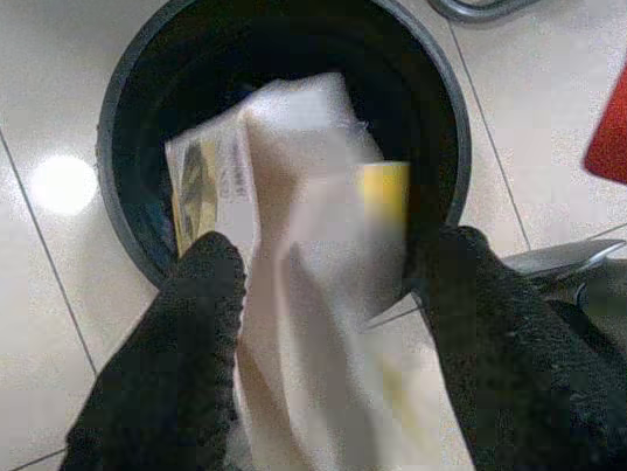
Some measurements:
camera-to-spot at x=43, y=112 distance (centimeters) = 53.2
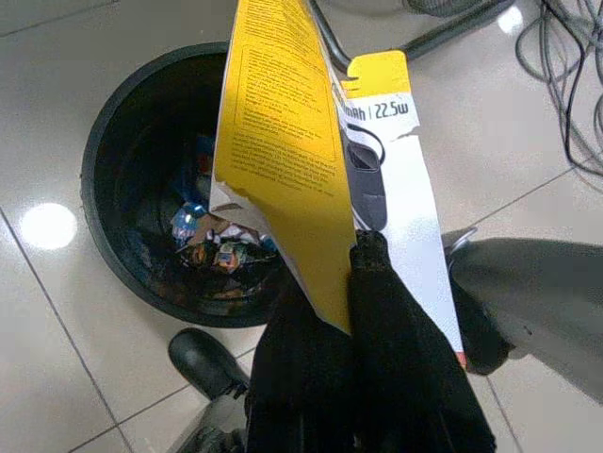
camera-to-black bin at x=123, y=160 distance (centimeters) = 37.5
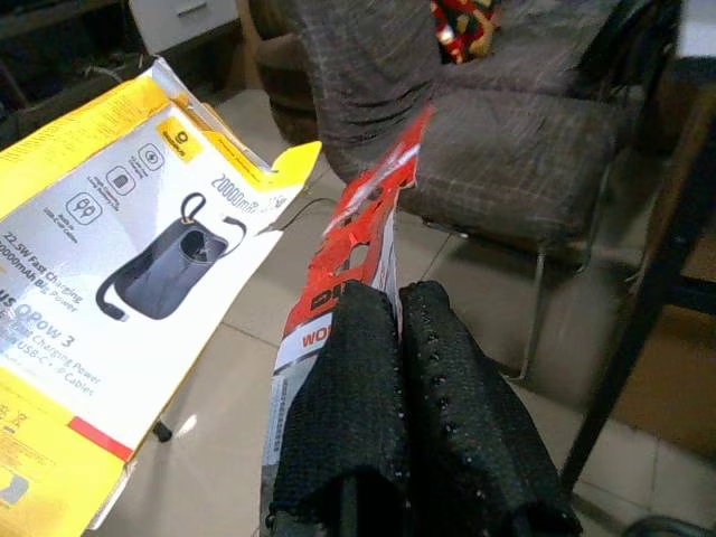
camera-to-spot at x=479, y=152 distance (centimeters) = 79.2
